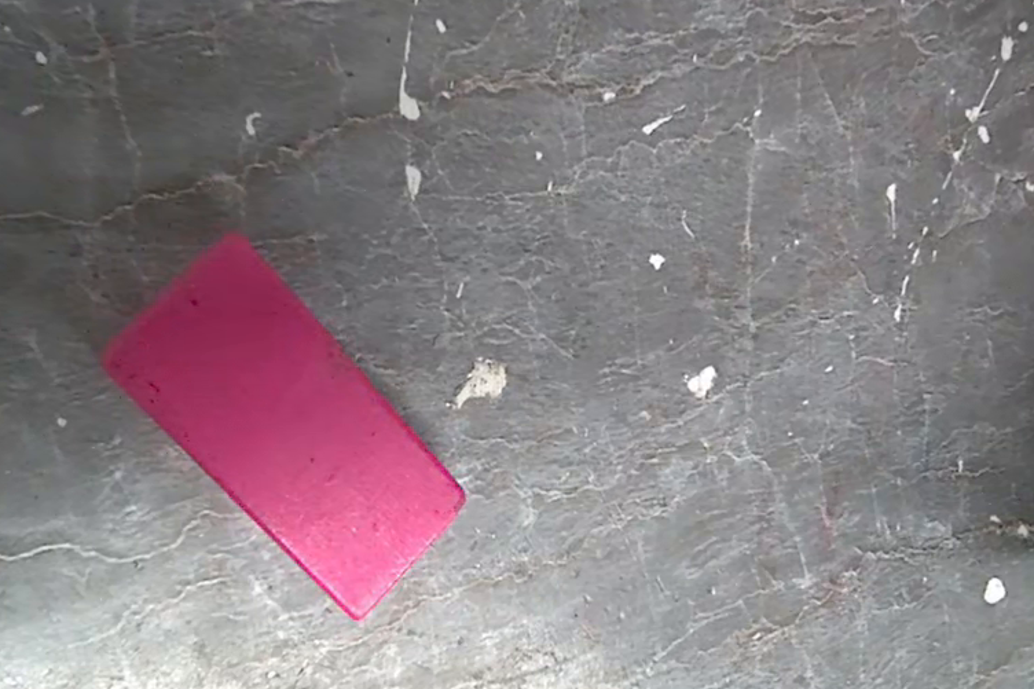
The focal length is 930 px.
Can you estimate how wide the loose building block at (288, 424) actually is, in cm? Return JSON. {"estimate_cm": 2.8}
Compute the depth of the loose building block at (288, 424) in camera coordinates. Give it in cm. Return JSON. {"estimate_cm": 15.1}
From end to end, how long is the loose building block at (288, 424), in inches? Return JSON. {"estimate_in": 2.4}
